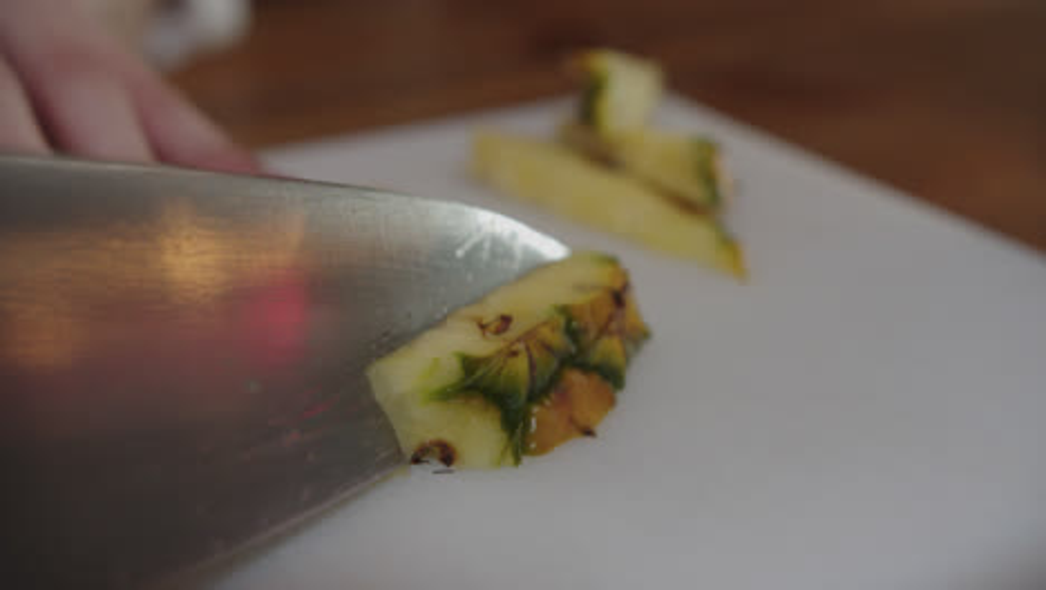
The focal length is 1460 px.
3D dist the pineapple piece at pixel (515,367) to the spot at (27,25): 16.0 centimeters
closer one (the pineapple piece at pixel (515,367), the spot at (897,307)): the pineapple piece at pixel (515,367)
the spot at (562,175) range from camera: 41.2 centimeters
